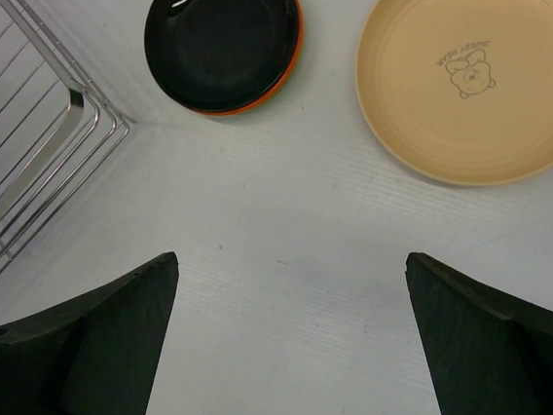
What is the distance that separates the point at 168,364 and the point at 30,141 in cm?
28.9

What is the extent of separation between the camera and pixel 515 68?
305 millimetres

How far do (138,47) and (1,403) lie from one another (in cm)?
40.6

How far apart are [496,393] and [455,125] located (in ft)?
0.919

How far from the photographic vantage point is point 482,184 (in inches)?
11.77

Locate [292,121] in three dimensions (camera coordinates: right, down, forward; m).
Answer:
(0.015, -0.081, 0.360)

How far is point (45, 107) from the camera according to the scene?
1.417ft

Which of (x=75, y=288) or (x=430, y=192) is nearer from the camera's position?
(x=430, y=192)

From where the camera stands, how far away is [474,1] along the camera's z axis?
313mm

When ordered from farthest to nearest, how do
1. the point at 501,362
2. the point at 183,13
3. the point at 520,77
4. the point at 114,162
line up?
1. the point at 114,162
2. the point at 183,13
3. the point at 520,77
4. the point at 501,362

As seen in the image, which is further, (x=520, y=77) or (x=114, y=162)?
(x=114, y=162)

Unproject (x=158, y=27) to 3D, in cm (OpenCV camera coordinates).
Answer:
(-11.2, -17.1, 36.5)

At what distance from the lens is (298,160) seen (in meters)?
0.358

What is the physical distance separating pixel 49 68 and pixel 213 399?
0.395 meters

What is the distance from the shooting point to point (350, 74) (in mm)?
346

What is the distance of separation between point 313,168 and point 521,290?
0.205 metres

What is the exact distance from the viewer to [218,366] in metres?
0.378

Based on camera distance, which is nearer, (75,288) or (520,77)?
(520,77)

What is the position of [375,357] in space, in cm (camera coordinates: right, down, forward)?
(8.8, 13.3, 33.8)

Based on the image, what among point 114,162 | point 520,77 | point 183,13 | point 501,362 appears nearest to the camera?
point 501,362

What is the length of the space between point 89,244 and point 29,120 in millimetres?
158

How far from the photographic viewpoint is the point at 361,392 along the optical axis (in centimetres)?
34.1

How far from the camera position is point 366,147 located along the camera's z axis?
342mm
